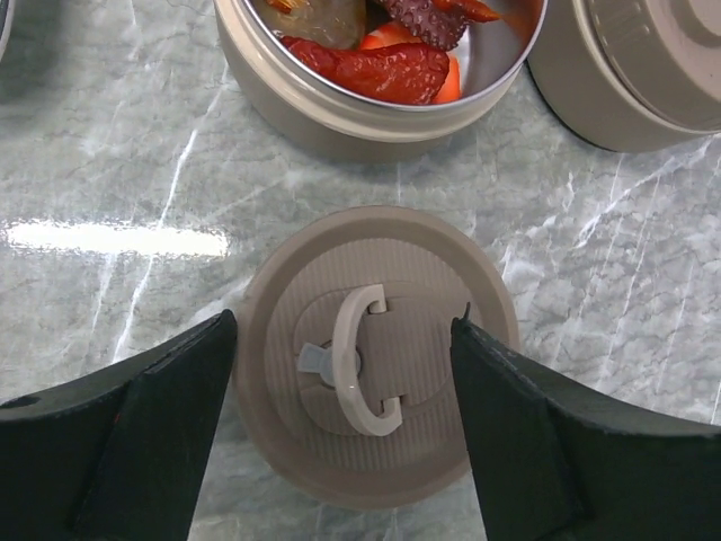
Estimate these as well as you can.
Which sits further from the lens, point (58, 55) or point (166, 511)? Of point (166, 511) and point (58, 55), the more remote from the camera is point (58, 55).
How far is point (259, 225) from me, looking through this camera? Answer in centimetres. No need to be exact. From the lens, point (259, 225) is about 18 cm away.
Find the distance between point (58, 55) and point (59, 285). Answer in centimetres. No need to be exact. Measured in 3D, the distance from point (58, 55) to point (59, 285) is 8 cm.
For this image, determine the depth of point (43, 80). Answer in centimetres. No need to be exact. From the lens, point (43, 80) is about 16 cm away.
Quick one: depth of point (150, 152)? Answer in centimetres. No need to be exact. The estimated depth of point (150, 152) from the camera is 17 cm.
